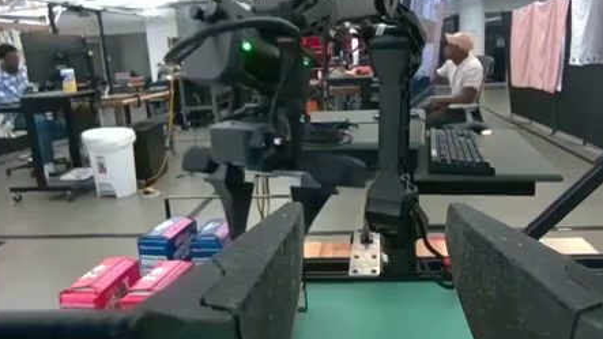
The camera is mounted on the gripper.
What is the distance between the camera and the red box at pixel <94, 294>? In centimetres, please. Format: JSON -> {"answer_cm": 40.9}
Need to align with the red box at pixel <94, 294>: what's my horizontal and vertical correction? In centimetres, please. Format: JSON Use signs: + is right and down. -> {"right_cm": -23.7, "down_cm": 21.6}
